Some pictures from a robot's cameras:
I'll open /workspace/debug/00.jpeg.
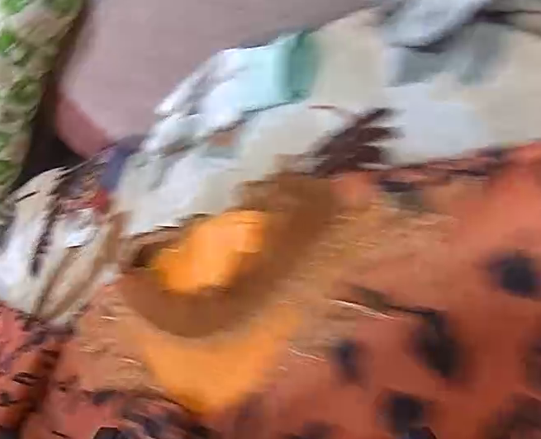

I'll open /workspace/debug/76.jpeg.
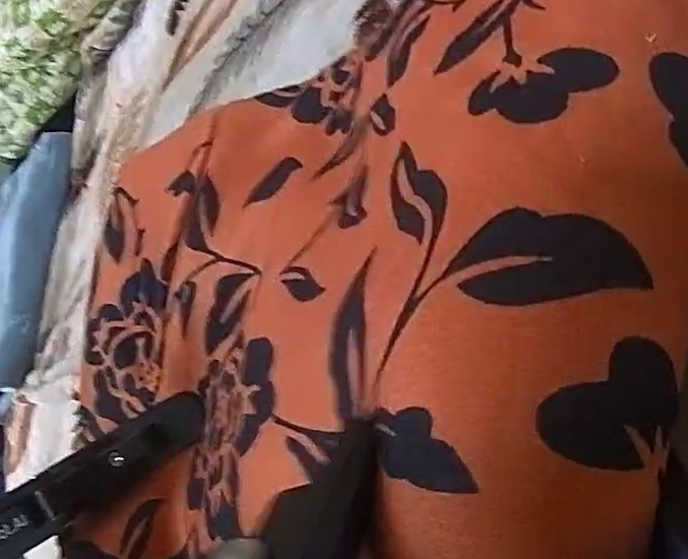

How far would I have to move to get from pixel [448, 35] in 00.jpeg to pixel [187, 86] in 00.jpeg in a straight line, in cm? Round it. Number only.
23
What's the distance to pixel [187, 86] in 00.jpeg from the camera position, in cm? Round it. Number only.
41
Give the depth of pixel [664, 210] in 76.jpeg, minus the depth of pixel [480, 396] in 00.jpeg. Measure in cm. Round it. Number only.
-5
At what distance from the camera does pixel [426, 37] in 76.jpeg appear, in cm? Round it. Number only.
15
